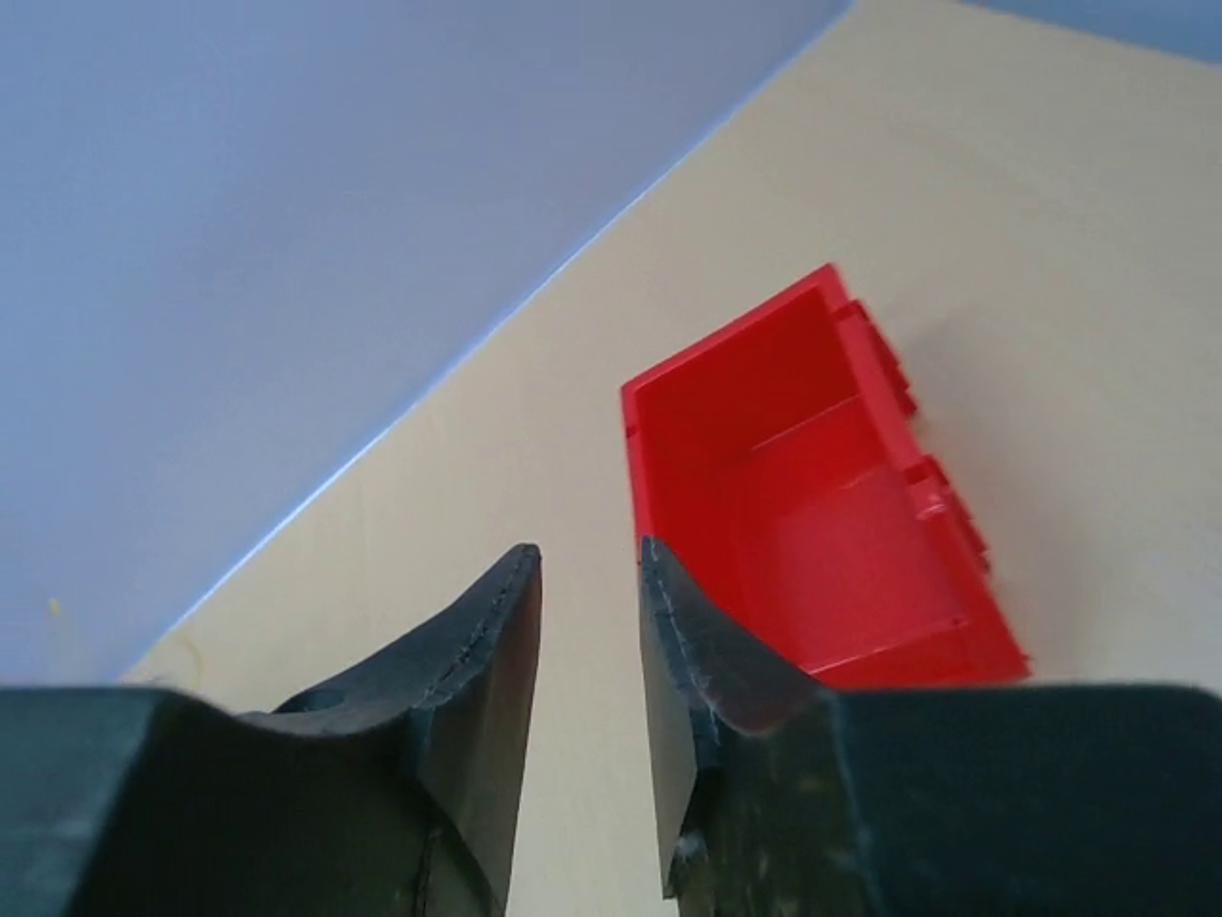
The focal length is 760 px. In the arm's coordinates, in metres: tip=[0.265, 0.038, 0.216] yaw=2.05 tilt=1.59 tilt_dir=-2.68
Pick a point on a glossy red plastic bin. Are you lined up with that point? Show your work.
Glossy red plastic bin: at (783, 476)
Where the gripper would land if lowered vertically: (948, 805)
Gap right in the picture ≈ -0.032 m
Gap up in the picture ≈ 0.164 m
Picture right, in the arm's axes = (cos(yaw), sin(yaw)) = (cos(2.05), sin(2.05)) = (-0.461, 0.887)
Picture up, in the arm's axes = (-sin(yaw), cos(yaw)) = (-0.887, -0.461)
Move = gap right × picture right + gap up × picture up = -0.032 × (-0.461, 0.887) + 0.164 × (-0.887, -0.461) = (-0.131, -0.104) m
Goal = tip + move = (0.265, 0.038) + (-0.131, -0.104) = (0.134, -0.066) m
Length of the move = √((-0.131)² + (-0.104)²) = 0.167 m
Lined up (within 0.02 m)? 0.167 ≥ 0.02, so no
